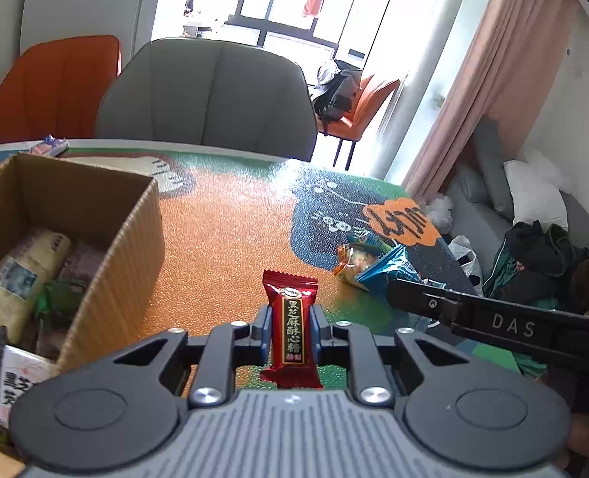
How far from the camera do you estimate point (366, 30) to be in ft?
7.468

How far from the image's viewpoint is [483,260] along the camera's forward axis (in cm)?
140.4

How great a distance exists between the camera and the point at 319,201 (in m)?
0.412

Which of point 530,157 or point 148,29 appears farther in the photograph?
point 530,157

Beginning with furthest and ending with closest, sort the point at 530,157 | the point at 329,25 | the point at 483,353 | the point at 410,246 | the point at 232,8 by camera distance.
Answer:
the point at 329,25 → the point at 232,8 → the point at 530,157 → the point at 410,246 → the point at 483,353

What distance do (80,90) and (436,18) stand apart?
5.971ft

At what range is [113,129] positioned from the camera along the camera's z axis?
17.93 inches

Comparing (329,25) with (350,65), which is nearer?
(350,65)

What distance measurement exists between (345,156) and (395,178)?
401 millimetres

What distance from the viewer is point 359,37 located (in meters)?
2.390

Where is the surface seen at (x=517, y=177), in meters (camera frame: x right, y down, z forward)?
(1.445, -0.409, 1.423)

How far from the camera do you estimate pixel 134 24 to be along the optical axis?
21.36 inches

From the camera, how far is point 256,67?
0.539m

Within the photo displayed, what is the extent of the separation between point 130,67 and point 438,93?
1723 millimetres

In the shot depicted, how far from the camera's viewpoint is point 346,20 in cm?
233.5

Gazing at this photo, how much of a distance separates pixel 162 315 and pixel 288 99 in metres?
0.503

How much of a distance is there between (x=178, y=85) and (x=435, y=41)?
158.3 centimetres

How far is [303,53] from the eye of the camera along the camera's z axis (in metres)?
2.579

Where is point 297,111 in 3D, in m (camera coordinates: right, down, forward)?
(0.007, -0.265, 0.560)

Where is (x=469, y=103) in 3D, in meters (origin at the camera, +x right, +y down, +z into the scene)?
(1.064, -0.834, 1.379)

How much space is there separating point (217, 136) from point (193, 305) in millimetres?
458

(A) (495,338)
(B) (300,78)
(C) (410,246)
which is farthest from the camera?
(B) (300,78)

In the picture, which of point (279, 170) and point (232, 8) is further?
point (232, 8)
